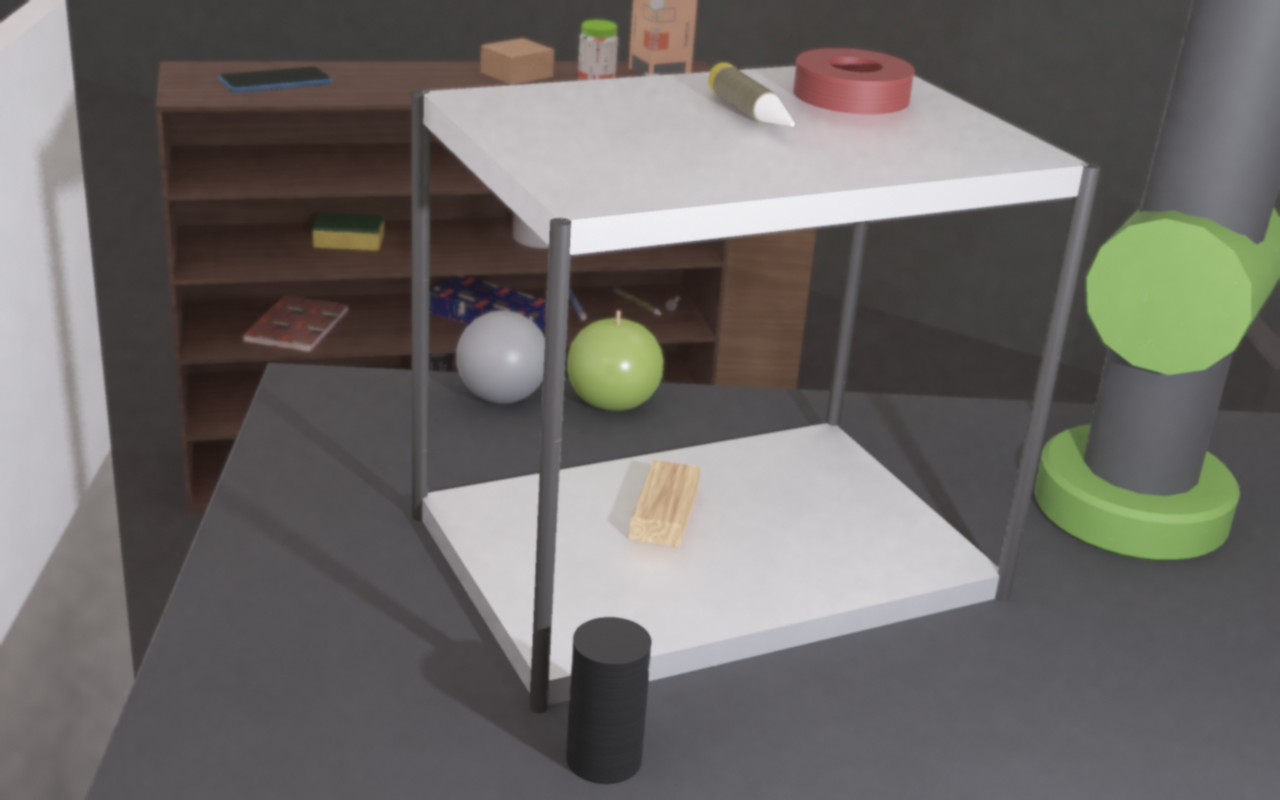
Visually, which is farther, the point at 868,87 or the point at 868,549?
the point at 868,549

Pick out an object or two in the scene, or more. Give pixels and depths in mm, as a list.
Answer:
- block (665, 503): 981 mm
- marker (748, 95): 870 mm

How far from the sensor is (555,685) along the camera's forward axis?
848mm

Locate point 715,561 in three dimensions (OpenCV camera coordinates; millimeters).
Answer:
(46, 97, 957)

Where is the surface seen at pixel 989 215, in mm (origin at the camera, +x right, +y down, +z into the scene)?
(738, -389, 3349)

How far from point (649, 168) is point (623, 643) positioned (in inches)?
9.30

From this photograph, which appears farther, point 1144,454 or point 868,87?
point 1144,454

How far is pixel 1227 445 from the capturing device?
1.17m

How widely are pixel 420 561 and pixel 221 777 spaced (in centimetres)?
21.4

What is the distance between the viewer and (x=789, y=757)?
0.83 metres

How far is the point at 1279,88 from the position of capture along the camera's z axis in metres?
0.90

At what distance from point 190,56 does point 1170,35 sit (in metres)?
2.68

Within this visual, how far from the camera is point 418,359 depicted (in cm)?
95.3

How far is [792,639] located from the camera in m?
0.91

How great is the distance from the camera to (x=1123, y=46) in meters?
3.07

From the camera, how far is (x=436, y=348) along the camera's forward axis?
2610 mm

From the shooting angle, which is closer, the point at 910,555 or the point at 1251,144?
the point at 1251,144

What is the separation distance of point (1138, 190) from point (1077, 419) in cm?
212.4
